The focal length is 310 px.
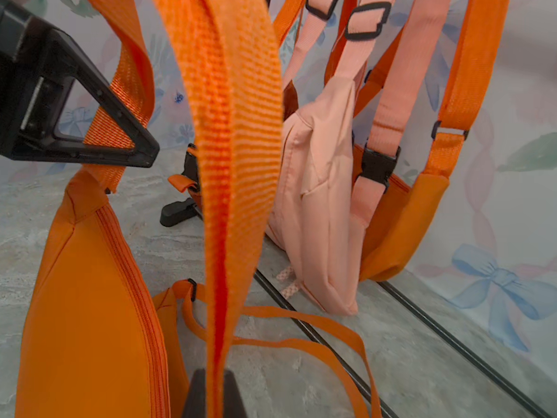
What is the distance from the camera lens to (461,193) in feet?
1.954

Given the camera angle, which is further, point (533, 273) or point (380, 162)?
point (533, 273)

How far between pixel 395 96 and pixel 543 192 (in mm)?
296

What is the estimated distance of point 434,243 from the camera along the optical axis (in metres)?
0.641

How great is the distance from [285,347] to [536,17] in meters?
0.535

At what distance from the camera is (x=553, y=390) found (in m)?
0.552

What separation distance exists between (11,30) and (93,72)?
0.044 meters

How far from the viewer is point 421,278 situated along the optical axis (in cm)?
67.2

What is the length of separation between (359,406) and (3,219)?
1.878 feet

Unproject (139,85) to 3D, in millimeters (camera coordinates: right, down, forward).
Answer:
(-84, -69, 174)

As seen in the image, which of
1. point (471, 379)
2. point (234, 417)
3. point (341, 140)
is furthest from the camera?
point (471, 379)

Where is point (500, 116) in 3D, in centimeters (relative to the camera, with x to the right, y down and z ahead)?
(32.3, -12.9, 54.2)

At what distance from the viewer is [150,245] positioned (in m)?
0.487

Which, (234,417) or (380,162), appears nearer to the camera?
(234,417)

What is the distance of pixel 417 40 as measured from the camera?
373mm

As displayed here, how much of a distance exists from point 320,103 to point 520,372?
0.512 m

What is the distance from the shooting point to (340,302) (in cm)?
40.2

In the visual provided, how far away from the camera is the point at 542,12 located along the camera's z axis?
490 mm

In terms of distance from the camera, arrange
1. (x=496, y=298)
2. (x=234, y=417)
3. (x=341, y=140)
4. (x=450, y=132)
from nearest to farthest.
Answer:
(x=234, y=417) → (x=341, y=140) → (x=450, y=132) → (x=496, y=298)

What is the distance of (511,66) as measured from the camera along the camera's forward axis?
521 mm

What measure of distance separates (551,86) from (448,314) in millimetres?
347

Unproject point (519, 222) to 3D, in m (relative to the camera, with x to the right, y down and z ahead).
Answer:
(0.361, 0.020, 0.562)

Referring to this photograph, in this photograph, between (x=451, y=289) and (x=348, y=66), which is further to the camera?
(x=451, y=289)
